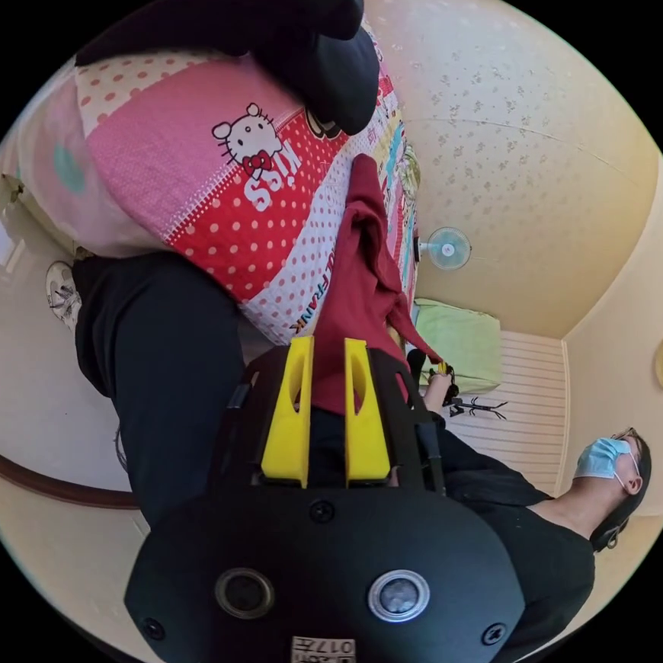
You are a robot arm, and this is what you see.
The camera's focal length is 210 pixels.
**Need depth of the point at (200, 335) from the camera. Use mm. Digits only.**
187

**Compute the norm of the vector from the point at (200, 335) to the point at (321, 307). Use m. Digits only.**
0.20

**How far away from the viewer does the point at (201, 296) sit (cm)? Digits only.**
19

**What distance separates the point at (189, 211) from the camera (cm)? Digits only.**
14

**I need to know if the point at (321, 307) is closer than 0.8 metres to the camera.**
yes

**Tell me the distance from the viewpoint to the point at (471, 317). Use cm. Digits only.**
248

